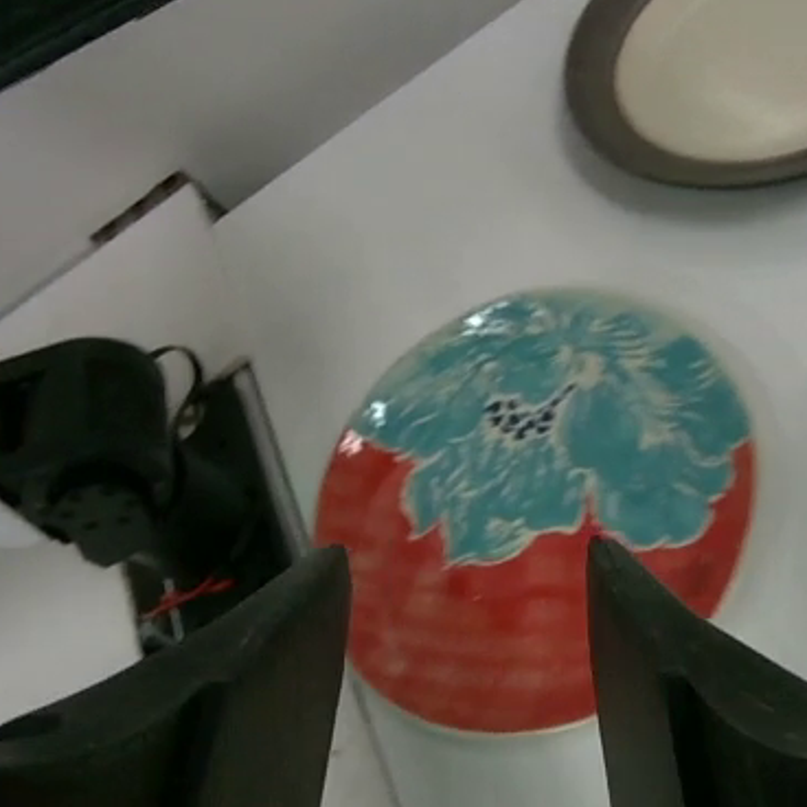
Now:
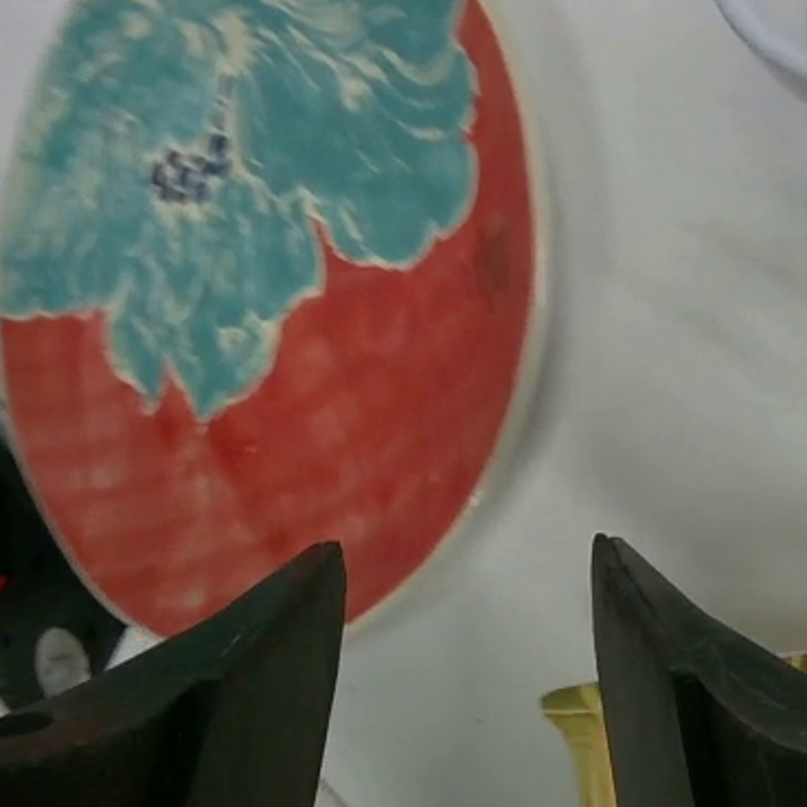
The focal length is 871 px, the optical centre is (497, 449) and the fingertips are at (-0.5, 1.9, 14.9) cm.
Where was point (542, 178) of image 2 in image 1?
[747, 553]
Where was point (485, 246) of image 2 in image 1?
[695, 567]
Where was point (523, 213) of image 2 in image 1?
[728, 564]
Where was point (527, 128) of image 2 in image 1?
[751, 523]
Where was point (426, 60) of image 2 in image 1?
[706, 455]
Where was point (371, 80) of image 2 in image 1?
[664, 440]
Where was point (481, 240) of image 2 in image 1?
[694, 562]
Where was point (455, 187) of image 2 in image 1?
[689, 526]
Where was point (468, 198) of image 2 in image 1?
[695, 536]
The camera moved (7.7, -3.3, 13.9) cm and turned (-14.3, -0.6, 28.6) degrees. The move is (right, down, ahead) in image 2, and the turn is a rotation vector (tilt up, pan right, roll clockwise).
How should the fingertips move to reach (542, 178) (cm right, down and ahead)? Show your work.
Same point in image 1: (747, 553)
Lens distortion: small
Corrected for the turn = (747, 553) rotated by (14.3, 0.6, -28.6) degrees = (727, 205)
Parallax in x = 727 - 542 = 185 px
Pixels from centre = 727 - 497 = 230 px
Depth = (focal length * move right - pixels from centre * move ahead) / parallax = (871 * 7.7 - 230 * 13.9) / 185 = (6706.7 - 3197) / 185 = 3509.7 / 185 = 19.0 cm
Right of the camera = (x - centre x) * depth / focal length = (542 - 497) * 19.0 / 871 = 1.0 cm
Down from the camera = (y - centre y) * depth / focal length = (178 - 449) * 19.0 / 871 = -5.9 cm
Offset = (right, down, depth) - fingertips = (1.0, -5.9, 19.0) - (-0.5, 1.9, 14.9) = (1.5, -7.8, 4.1) cm
If I closed now, would that point be between the fingertips? no
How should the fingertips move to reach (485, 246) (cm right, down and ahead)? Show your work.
Same point in image 1: (695, 567)
Lens distortion: small
Corrected for the turn = (695, 567) rotated by (14.3, 0.6, -28.6) degrees = (686, 244)
Parallax in x = 686 - 485 = 201 px
Pixels from centre = 686 - 497 = 189 px
Depth = (focal length * move right - pixels from centre * move ahead) / parallax = (871 * 7.7 - 189 * 13.9) / 201 = (6706.7 - 2627.1) / 201 = 4079.6 / 201 = 20.3 cm
Right of the camera = (x - centre x) * depth / focal length = (485 - 497) * 20.3 / 871 = -0.3 cm
Down from the camera = (y - centre y) * depth / focal length = (246 - 449) * 20.3 / 871 = -4.7 cm
Offset = (right, down, depth) - fingertips = (-0.3, -4.7, 20.3) - (-0.5, 1.9, 14.9) = (0.2, -6.6, 5.4) cm
If I closed now, would that point be between the fingertips? no
